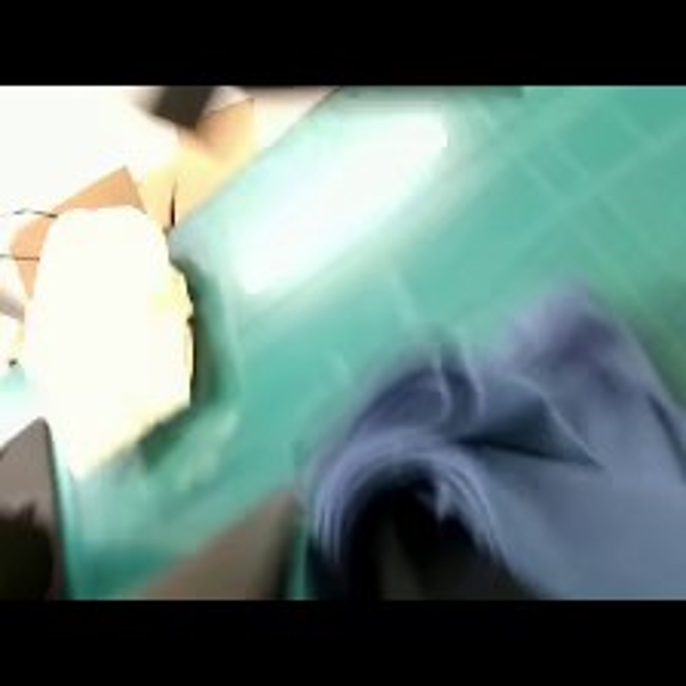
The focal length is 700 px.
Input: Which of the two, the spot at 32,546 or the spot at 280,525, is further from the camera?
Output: spot at 32,546
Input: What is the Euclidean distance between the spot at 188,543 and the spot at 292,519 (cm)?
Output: 41.1
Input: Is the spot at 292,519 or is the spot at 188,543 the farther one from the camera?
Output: spot at 188,543
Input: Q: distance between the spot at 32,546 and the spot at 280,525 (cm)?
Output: 50.6
